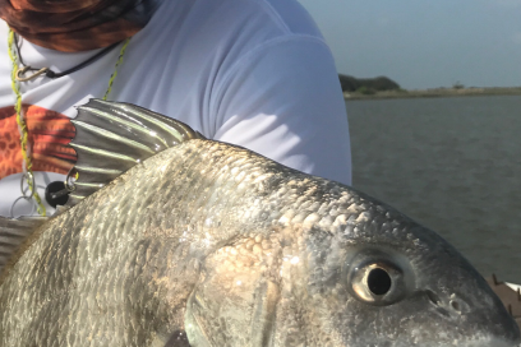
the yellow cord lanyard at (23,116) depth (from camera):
845mm
